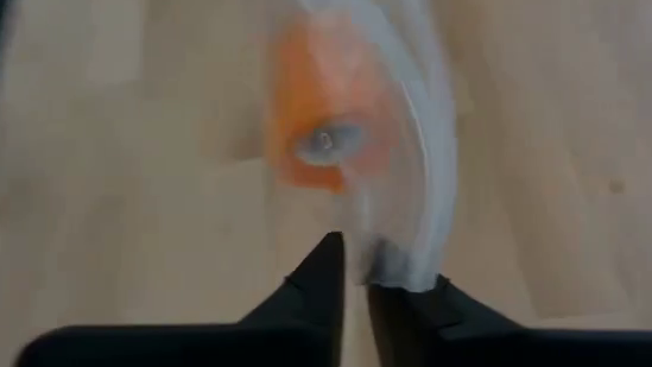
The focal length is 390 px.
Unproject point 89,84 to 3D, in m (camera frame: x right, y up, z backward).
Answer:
(-0.170, 0.071, -0.271)

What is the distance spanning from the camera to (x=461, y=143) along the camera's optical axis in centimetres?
22.1

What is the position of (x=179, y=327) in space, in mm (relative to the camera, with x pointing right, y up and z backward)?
(-14, -14, -36)

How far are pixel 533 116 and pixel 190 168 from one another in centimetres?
20.5

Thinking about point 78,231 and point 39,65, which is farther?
point 39,65

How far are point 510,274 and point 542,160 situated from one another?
0.218ft

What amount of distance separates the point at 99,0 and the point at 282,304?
1.114 feet

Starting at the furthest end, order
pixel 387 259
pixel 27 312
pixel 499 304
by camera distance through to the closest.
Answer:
pixel 27 312 → pixel 499 304 → pixel 387 259

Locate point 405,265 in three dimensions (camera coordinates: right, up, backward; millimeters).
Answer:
(17, -17, -82)

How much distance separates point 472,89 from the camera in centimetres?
23.3

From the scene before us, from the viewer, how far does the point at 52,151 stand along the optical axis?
0.253 m

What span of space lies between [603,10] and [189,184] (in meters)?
0.279

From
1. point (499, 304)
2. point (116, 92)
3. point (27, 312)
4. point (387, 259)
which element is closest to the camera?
point (387, 259)

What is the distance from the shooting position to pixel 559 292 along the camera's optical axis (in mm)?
185

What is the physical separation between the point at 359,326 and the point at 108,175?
180mm

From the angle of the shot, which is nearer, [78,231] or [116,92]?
[78,231]

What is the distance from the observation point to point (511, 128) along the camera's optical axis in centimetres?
22.0

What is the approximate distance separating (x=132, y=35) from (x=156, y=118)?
3.21 inches

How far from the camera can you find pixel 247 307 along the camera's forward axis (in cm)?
19.9

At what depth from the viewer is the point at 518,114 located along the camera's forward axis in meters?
0.223

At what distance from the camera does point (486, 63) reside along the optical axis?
9.39 inches

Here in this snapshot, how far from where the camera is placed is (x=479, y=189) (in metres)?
0.209

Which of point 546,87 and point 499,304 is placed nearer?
point 499,304
